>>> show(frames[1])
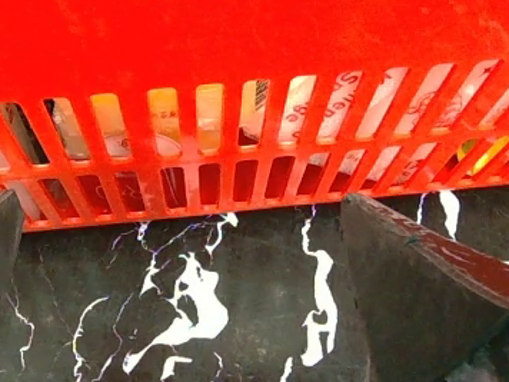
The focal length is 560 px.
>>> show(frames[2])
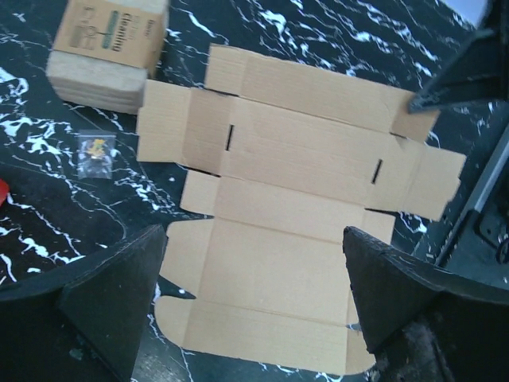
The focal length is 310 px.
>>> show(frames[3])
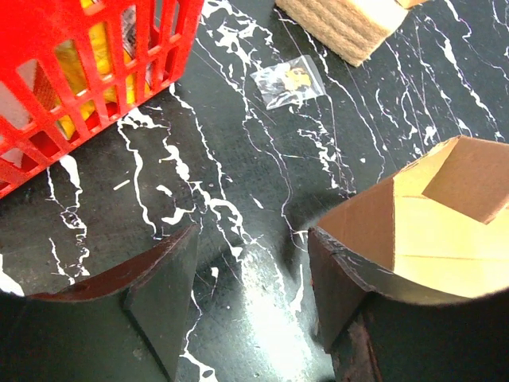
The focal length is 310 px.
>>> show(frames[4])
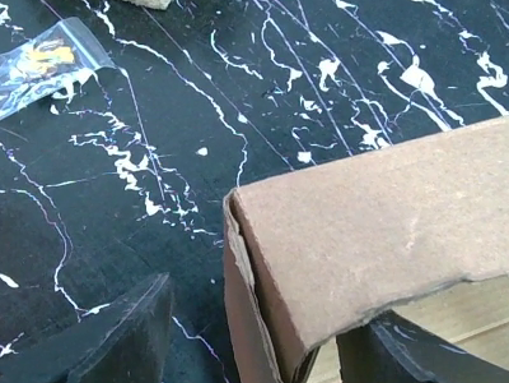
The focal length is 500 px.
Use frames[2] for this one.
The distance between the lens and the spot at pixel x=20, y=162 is 33.7 cm.
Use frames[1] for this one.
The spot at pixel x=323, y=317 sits 25.1 cm from the camera.
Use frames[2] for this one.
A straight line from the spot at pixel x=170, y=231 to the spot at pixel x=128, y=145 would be 11.6 cm long.
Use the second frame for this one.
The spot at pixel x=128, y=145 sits 36.4 cm from the camera.
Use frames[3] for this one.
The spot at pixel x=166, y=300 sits 10.4 cm from the camera.
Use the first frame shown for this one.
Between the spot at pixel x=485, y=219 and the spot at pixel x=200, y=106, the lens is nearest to the spot at pixel x=200, y=106.
